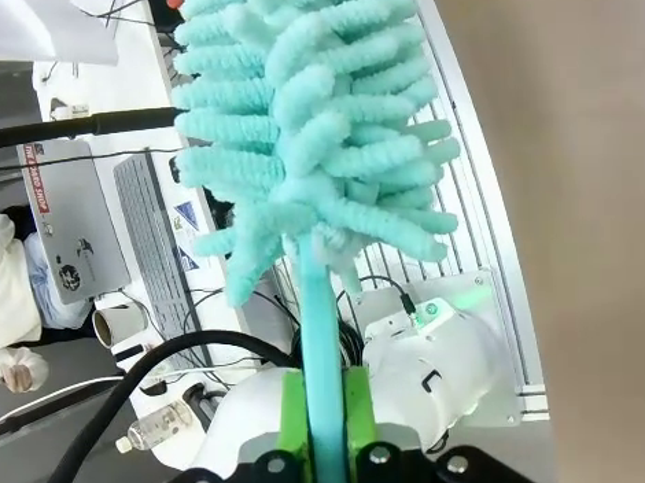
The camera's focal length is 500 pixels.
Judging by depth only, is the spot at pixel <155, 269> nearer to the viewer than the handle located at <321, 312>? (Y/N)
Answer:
N
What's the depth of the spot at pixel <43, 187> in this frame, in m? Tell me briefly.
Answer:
The spot at pixel <43, 187> sits about 0.903 meters away.
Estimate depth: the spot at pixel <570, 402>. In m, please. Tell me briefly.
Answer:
I'd say 0.478 meters.
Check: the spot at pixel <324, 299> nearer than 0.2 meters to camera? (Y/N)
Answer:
Y
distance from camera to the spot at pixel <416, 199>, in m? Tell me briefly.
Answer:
Looks like 0.115 meters.
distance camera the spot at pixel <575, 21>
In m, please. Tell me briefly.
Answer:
0.392 meters.
